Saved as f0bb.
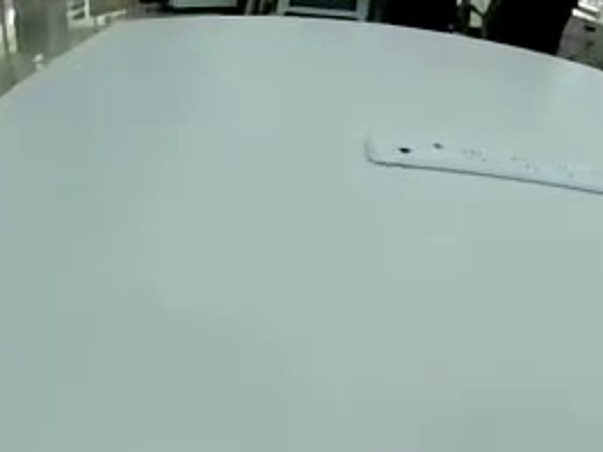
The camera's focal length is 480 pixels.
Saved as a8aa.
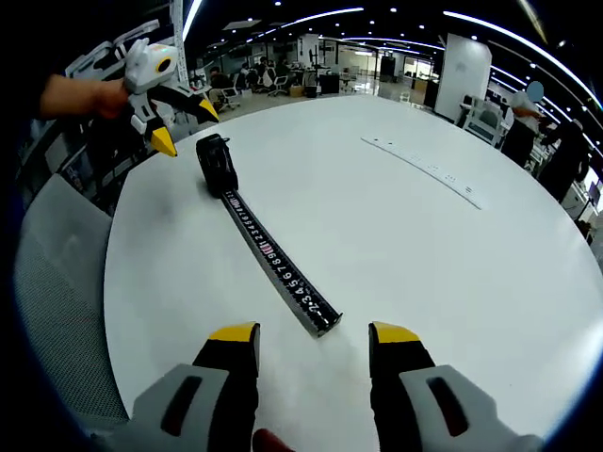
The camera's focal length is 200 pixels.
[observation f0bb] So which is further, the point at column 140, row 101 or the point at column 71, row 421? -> Farther: the point at column 140, row 101
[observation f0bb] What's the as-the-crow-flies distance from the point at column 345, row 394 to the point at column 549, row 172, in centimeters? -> I'd say 30.2 cm.
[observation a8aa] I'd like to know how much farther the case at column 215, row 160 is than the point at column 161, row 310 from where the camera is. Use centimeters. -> About 8.7 cm.
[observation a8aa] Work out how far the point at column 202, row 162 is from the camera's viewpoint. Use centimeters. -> Close to 26.0 cm.
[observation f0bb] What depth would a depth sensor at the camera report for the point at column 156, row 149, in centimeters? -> I'd say 37.5 cm.
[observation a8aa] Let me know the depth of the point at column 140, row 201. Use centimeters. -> I'd estimate 30.6 cm.
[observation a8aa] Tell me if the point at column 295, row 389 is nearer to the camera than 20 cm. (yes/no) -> yes
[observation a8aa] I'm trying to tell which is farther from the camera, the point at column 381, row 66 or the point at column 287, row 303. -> The point at column 381, row 66 is deeper.
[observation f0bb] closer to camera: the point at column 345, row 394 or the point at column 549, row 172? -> The point at column 345, row 394 is closer.
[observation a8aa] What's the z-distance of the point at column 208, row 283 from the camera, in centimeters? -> That's 19.1 cm.
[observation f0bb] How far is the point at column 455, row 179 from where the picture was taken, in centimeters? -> Around 36.2 cm.
